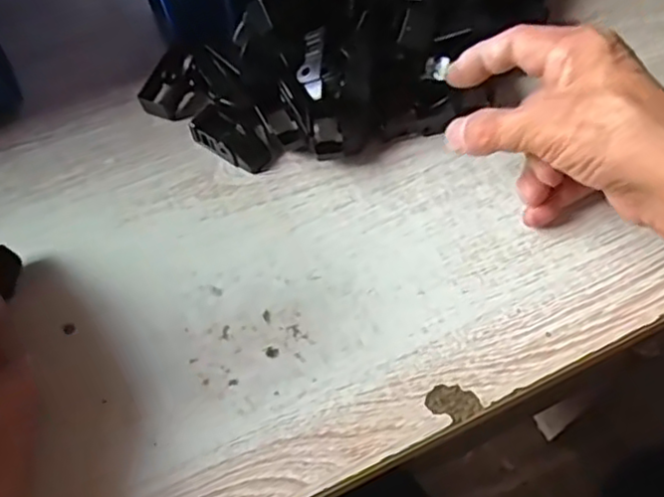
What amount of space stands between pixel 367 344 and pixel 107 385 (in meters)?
0.139

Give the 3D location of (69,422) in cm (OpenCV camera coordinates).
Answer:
(-13.2, 8.7, 34.3)

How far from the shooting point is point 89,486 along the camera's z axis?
328mm

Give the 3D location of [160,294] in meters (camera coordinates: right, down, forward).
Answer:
(-0.097, 0.026, 0.387)

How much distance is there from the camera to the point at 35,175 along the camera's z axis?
1.397 ft

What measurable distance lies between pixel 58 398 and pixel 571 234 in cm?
29.5

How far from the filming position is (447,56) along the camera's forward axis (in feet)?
1.395

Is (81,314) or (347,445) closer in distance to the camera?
(347,445)

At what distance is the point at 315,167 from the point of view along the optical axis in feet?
1.379

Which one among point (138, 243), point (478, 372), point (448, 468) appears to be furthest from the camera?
point (448, 468)

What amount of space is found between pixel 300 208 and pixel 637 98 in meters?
0.190

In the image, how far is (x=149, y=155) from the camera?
0.429 meters

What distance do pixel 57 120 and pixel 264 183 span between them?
149 millimetres

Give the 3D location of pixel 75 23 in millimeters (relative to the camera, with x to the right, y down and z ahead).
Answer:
(-173, -152, 463)

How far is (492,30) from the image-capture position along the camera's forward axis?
0.416m

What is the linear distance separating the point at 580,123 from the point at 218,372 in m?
0.221

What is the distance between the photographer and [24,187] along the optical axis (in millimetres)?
420

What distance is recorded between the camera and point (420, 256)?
0.391m

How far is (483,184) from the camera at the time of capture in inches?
16.21

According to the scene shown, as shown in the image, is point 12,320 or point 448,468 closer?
point 12,320

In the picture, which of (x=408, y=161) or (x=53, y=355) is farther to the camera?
(x=408, y=161)

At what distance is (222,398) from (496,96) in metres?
0.246

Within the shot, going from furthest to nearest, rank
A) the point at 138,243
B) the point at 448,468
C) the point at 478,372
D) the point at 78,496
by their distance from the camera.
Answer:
the point at 448,468, the point at 138,243, the point at 478,372, the point at 78,496
